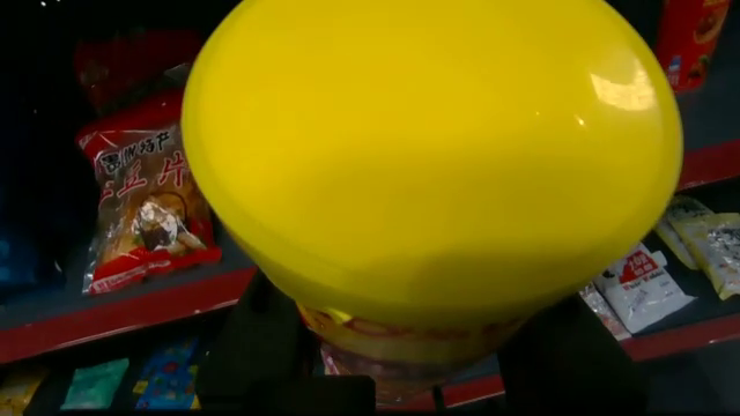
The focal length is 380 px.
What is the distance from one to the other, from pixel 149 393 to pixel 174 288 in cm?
51.9

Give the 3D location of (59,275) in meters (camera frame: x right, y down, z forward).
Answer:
(-0.455, 0.089, 0.541)

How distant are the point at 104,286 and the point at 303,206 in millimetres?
552

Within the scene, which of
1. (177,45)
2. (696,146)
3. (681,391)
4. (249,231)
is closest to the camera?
(249,231)

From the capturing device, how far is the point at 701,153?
407mm

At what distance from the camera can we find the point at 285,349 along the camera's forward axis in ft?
0.24

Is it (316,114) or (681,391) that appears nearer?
(316,114)

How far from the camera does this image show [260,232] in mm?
52

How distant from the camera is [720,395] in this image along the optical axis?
924 millimetres

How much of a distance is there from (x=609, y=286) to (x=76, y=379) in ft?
4.00

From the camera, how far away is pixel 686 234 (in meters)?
0.78

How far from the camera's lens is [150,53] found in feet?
1.85

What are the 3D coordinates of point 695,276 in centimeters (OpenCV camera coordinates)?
(62.2, 12.1, 73.0)

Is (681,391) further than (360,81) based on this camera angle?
Yes

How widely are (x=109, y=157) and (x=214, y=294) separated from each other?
0.853ft

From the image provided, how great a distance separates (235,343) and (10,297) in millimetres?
668

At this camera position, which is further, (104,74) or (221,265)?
(104,74)

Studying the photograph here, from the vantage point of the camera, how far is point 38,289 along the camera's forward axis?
52.5cm

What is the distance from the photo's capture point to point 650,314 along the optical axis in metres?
0.69

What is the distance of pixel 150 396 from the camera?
2.610 ft

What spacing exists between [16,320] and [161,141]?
0.29 meters

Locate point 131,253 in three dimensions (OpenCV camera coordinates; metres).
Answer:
(-0.302, 0.049, 0.466)

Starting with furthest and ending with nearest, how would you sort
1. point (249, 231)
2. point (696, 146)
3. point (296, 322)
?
point (696, 146), point (296, 322), point (249, 231)
